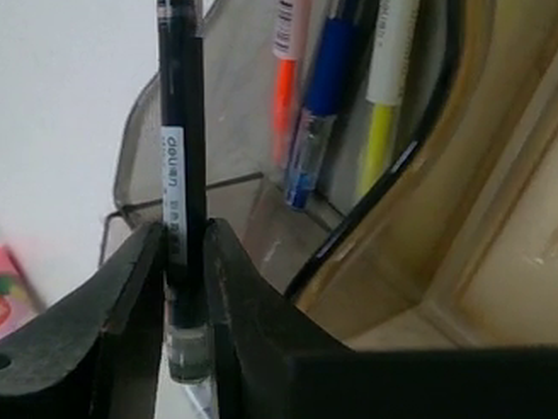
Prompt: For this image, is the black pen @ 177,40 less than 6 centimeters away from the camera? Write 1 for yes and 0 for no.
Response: 0

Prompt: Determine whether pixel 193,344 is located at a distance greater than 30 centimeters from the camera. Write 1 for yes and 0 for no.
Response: 0

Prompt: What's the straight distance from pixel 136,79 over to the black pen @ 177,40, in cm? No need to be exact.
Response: About 18 centimeters

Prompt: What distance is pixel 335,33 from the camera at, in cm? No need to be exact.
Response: About 20 centimeters

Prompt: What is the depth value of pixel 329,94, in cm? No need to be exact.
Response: About 21 centimeters

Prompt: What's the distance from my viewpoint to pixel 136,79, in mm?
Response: About 298 millimeters

